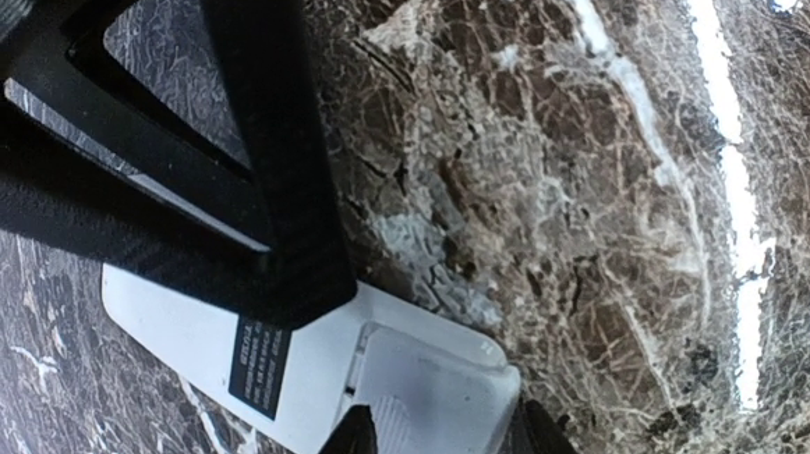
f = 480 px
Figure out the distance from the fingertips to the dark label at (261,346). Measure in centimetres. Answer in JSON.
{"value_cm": 5.2}
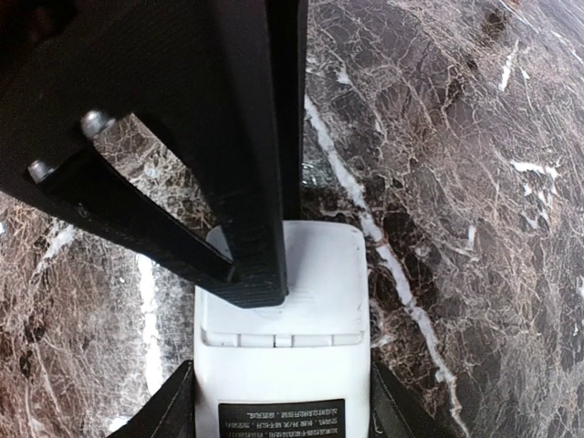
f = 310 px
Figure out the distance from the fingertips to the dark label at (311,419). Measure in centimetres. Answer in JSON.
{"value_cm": 1.9}
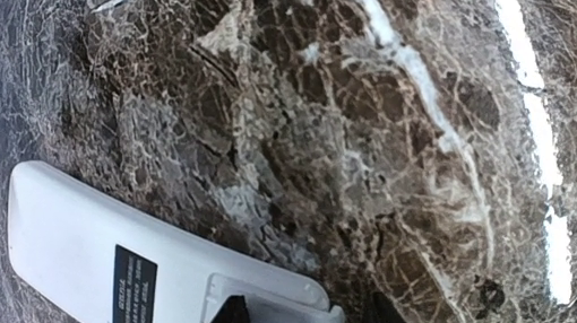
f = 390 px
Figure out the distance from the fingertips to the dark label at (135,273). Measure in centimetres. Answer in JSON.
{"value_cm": 5.6}
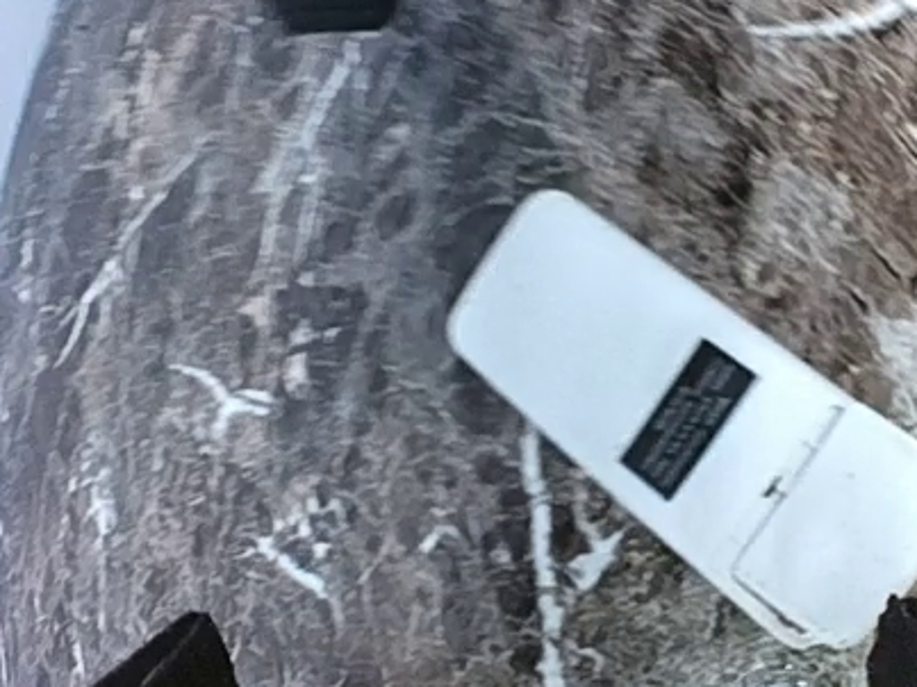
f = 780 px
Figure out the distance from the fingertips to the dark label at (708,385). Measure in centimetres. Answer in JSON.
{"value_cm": 9.5}
